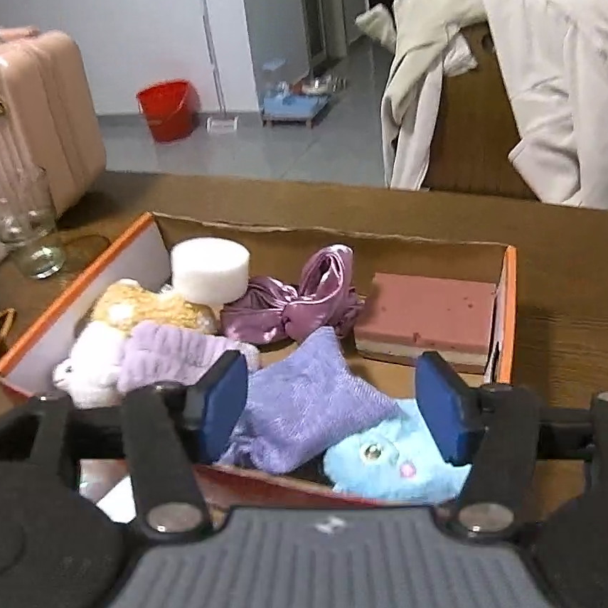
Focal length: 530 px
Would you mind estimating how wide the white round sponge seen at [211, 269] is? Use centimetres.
6.1 centimetres
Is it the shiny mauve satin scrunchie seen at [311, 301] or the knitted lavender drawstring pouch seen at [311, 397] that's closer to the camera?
the knitted lavender drawstring pouch
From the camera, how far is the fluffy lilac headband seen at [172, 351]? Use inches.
13.7 inches
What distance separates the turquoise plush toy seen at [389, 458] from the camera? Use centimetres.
26.6 centimetres
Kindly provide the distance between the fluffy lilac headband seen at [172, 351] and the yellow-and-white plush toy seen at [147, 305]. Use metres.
0.060 metres
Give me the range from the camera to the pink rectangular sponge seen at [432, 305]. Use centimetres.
39.6 centimetres
